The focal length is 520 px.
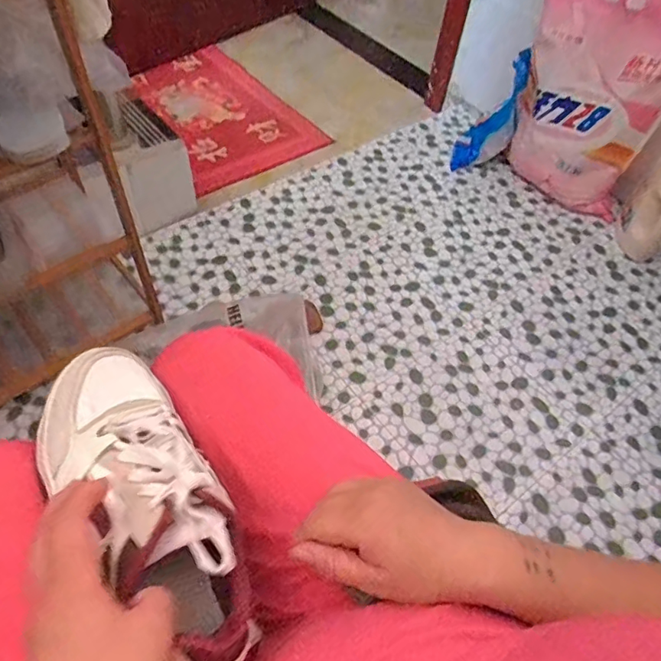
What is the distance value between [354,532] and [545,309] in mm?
942

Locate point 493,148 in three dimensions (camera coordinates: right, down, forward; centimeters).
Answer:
(44.2, -49.2, 141.5)

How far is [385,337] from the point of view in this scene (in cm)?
105.3

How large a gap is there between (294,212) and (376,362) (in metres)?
0.47

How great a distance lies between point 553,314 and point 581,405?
0.710 feet

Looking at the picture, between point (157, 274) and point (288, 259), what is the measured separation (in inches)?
11.18

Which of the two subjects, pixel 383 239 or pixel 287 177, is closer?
pixel 383 239

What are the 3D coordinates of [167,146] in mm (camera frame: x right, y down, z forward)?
(-355, -402, 1143)

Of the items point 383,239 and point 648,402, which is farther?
point 383,239

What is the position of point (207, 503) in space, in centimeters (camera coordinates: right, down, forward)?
(-7.6, 10.7, 32.4)

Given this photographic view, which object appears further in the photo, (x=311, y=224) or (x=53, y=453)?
(x=311, y=224)

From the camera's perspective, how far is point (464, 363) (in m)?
1.03

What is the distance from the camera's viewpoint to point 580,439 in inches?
37.46

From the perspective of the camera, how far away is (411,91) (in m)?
1.88

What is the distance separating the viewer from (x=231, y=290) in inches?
43.43

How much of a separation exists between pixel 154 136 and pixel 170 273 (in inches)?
11.64

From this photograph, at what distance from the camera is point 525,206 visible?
136.8 centimetres

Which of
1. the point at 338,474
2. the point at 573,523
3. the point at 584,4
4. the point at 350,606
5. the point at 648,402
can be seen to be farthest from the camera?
the point at 584,4

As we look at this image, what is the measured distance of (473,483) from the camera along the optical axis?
2.889ft

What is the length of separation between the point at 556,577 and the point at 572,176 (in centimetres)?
125.4

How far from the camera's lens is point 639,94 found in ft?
3.73

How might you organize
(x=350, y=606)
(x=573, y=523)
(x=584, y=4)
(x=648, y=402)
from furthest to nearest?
(x=584, y=4) → (x=648, y=402) → (x=573, y=523) → (x=350, y=606)

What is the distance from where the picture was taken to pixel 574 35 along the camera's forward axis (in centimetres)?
124.3
